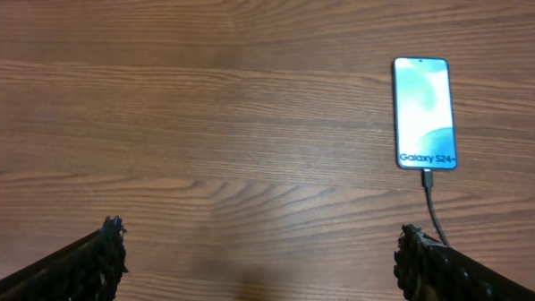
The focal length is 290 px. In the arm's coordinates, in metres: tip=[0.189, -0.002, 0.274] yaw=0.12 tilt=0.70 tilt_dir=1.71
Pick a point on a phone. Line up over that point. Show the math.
Phone: pixel (423, 102)
Where the gripper would land: (265, 221)
Offset right in the image ≈ 0.214 m
Offset up in the image ≈ 0.159 m
Image right, in the arm's axes = (cos(yaw), sin(yaw)) = (cos(0.12), sin(0.12)) = (0.993, 0.120)
Image up, in the arm's axes = (-sin(yaw), cos(yaw)) = (-0.120, 0.993)
Move = offset right × image right + offset up × image up = 0.214 × (0.993, 0.120) + 0.159 × (-0.120, 0.993) = (0.193, 0.184) m
Goal = tip + move = (0.189, -0.002) + (0.193, 0.184) = (0.382, 0.182) m
Length of the move = √(0.193² + 0.184²) = 0.267 m
Already lined up (within 0.02 m)? 0.267 ≥ 0.02, so no
